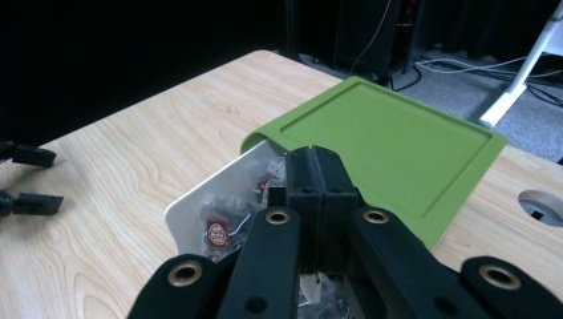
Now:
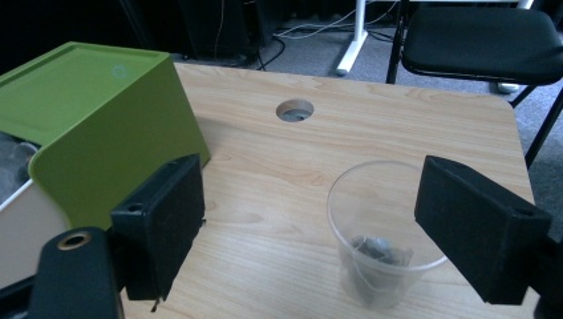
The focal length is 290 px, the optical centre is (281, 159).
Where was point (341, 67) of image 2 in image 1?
[486, 118]
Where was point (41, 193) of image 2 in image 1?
hidden
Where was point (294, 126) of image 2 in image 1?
[551, 233]
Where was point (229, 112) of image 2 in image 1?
hidden
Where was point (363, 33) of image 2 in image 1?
[521, 87]
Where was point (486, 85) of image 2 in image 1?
out of view
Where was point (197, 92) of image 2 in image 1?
hidden
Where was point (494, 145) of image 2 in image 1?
out of view
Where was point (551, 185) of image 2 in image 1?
out of view
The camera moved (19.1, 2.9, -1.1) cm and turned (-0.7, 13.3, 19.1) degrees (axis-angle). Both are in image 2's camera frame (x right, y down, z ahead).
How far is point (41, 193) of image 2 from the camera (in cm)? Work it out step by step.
In image 1: hidden, so can't triangulate
Depth ≈ 17.7 cm
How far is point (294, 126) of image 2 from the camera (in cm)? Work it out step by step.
In image 1: (551, 233)
Lens distortion: small
Without the rotation = (551, 233) rotated by (0.7, -13.3, -19.1) degrees = (453, 150)
Shift in x = 453 - 294 = 159 px
Pixels from centre = 453 - 281 = 172 px
Depth = (focal length × move right - pixels from centre × move ahead) / shift = (290 × 19.1 - 172 × (-1.1)) / 159 = (5539 - (-189.2)) / 159 = 5728.2 / 159 = 36.0 cm
